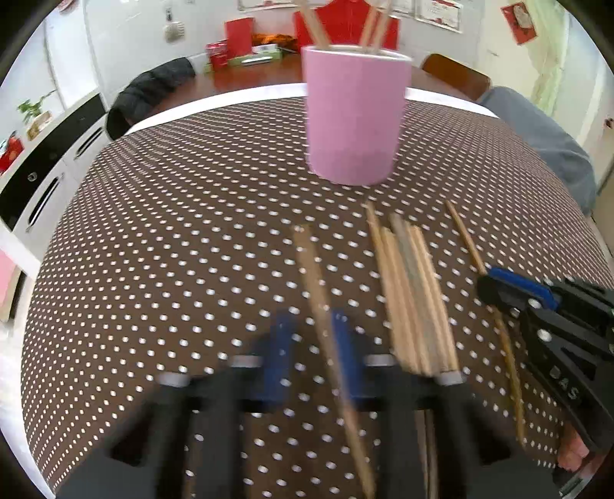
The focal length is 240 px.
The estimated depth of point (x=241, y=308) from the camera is 131 millimetres.
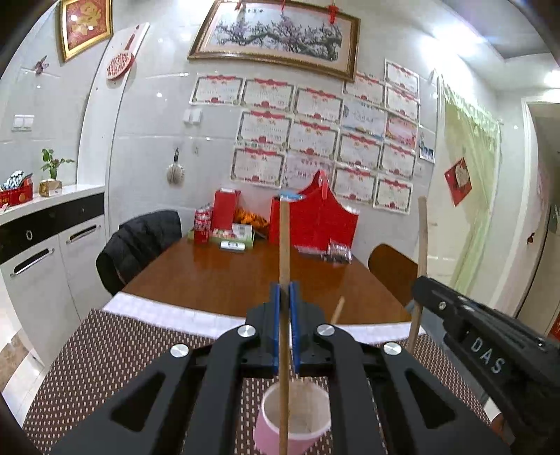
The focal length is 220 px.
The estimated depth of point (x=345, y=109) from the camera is 1007 millimetres.
